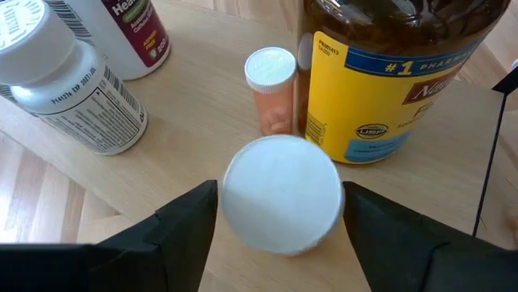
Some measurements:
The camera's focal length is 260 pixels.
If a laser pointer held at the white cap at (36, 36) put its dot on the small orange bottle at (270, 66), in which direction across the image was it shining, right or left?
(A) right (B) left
A

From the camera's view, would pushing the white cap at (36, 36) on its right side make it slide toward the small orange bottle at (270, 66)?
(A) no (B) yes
A

